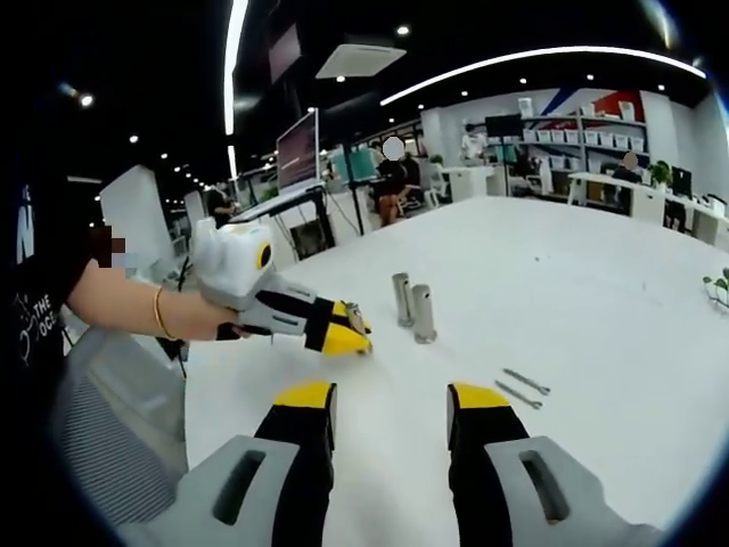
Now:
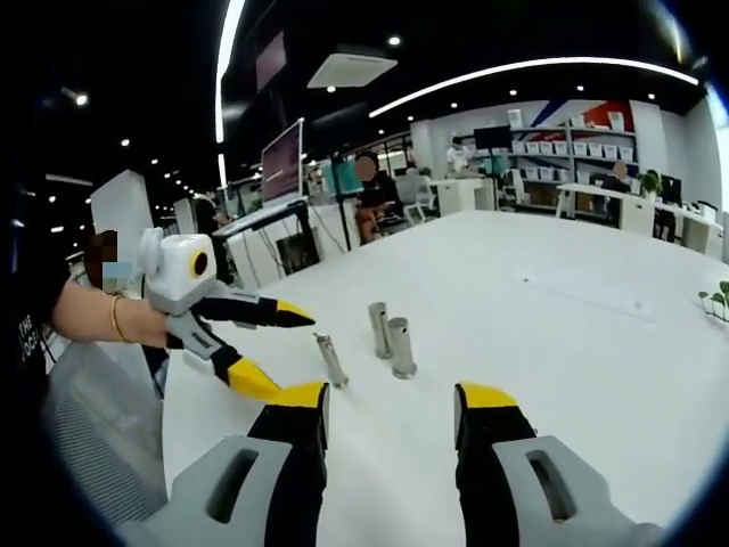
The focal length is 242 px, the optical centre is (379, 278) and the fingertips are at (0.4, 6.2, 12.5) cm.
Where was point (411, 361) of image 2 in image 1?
[432, 328]
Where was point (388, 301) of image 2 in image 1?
[409, 273]
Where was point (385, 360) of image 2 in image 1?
[407, 328]
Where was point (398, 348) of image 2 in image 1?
[420, 314]
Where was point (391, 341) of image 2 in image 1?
[413, 309]
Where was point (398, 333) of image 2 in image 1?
[420, 298]
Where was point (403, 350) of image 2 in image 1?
[424, 315]
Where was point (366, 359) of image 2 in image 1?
[389, 326]
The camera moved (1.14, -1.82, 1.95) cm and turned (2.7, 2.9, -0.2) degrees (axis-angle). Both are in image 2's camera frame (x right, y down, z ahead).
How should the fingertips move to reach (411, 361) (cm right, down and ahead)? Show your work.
Same point in image 1: (432, 328)
Lens distortion: too large to triangulate
Estimated depth ≈ 23.4 cm
Right of the camera ≈ 3.2 cm
Down from the camera ≈ 8.5 cm
From the fingertips = (right, down, depth) − fingertips = (3.2, 8.5, 23.4) − (0.4, 6.2, 12.5) = (2.8, 2.3, 10.9) cm
If I closed now, would that point be between the fingertips? no
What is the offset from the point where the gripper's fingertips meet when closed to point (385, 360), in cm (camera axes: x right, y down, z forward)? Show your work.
Same point in image 1: (407, 328)
Lens distortion: too large to triangulate
Estimated depth ≈ 26.5 cm
Right of the camera ≈ 0.6 cm
Down from the camera ≈ 9.4 cm
From the fingertips = (right, down, depth) − fingertips = (0.6, 9.4, 26.5) − (0.4, 6.2, 12.5) = (0.2, 3.2, 14.0) cm
If I closed now, would that point be between the fingertips? no
